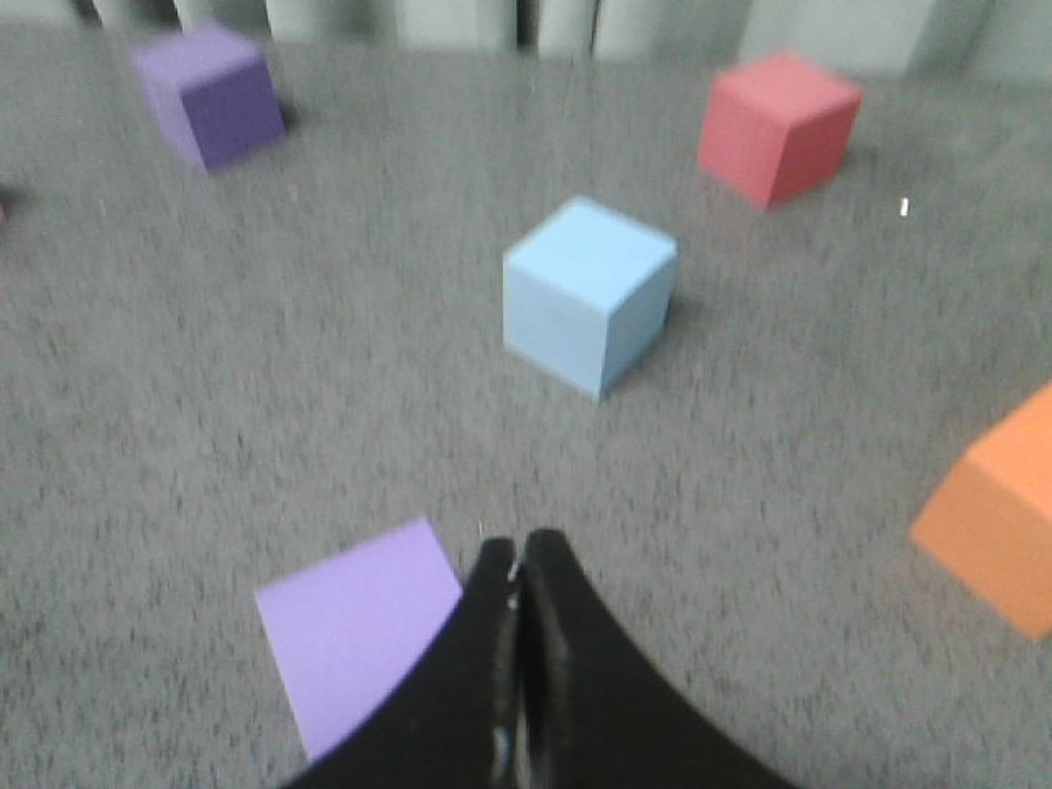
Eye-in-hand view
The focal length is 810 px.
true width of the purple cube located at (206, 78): 79 millimeters
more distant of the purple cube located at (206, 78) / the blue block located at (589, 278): the purple cube
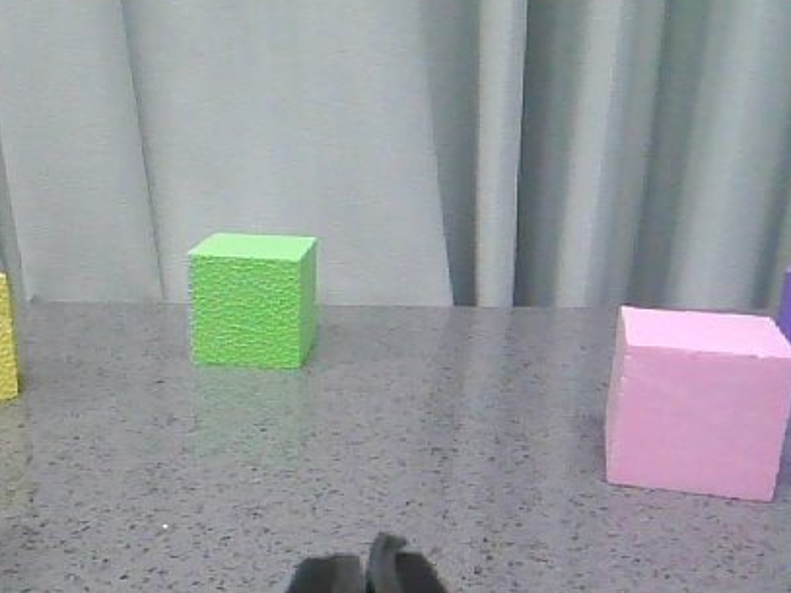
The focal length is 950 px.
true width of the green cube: 66 millimeters
